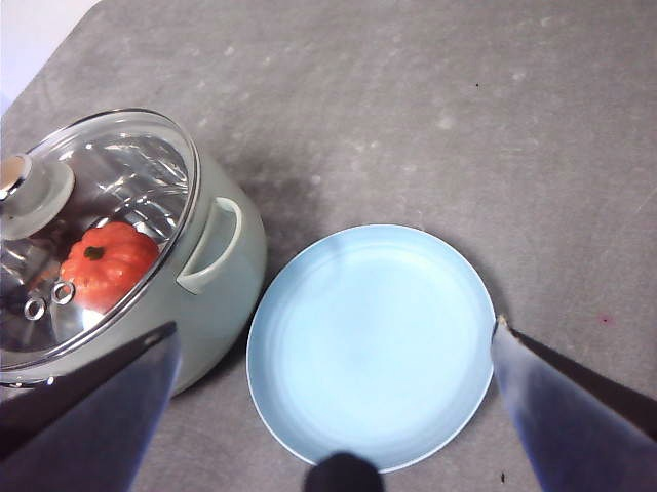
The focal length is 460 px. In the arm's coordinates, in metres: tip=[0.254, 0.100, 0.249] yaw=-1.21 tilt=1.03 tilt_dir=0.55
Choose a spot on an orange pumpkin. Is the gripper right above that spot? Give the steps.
Orange pumpkin: pixel (109, 263)
Going straight down, the gripper lands at: (431, 479)
Offset right in the picture: about -0.229 m
Offset up in the picture: about 0.147 m
Picture right, in the arm's axes = (cos(yaw), sin(yaw)) = (cos(-1.21), sin(-1.21)) = (0.353, -0.936)
Picture up, in the arm's axes = (-sin(yaw), cos(yaw)) = (0.936, 0.353)
Move = offset right * picture right + offset up * picture up = -0.229 * (0.353, -0.936) + 0.147 * (0.936, 0.353) = (0.057, 0.266) m
Goal = tip + move = (0.254, 0.100) + (0.057, 0.266) = (0.311, 0.366) m
Length of the move = sqrt(0.057^2 + 0.266^2) = 0.272 m
Lined up (within 0.02 m)? 0.272 >= 0.02, so no
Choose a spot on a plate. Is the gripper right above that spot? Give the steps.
Plate: pixel (375, 343)
Going straight down, the gripper lands at: (431, 479)
Offset right in the picture: about -0.033 m
Offset up in the picture: about 0.099 m
Picture right, in the arm's axes = (cos(yaw), sin(yaw)) = (cos(-1.21), sin(-1.21)) = (0.353, -0.936)
Picture up, in the arm's axes = (-sin(yaw), cos(yaw)) = (0.936, 0.353)
Move = offset right * picture right + offset up * picture up = -0.033 * (0.353, -0.936) + 0.099 * (0.936, 0.353) = (0.081, 0.066) m
Goal = tip + move = (0.254, 0.100) + (0.081, 0.066) = (0.335, 0.166) m
Length of the move = sqrt(0.081^2 + 0.066^2) = 0.104 m
Lined up (within 0.02 m)? 0.104 >= 0.02, so no
